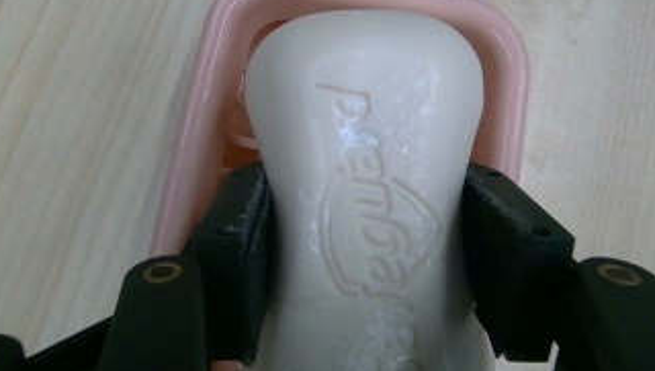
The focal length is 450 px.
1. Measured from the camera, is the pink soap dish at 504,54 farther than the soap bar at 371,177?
yes
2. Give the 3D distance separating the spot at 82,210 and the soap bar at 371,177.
10.6 cm
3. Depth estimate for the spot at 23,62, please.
14.1 cm
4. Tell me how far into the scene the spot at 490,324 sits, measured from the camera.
7.8 cm
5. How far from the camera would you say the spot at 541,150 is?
14.3 cm
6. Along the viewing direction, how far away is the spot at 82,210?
13.8 cm
